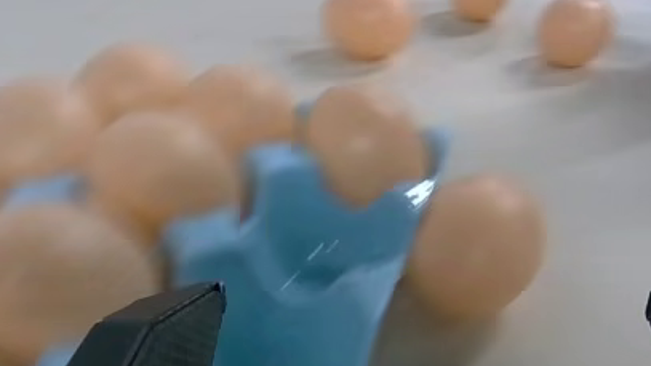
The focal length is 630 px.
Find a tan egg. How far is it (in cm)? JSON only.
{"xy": [480, 242], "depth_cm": 16.6}
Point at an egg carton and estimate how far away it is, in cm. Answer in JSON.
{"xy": [309, 269], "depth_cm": 17.0}
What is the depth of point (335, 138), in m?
0.192
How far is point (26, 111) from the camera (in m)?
0.177
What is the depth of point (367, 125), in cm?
19.4
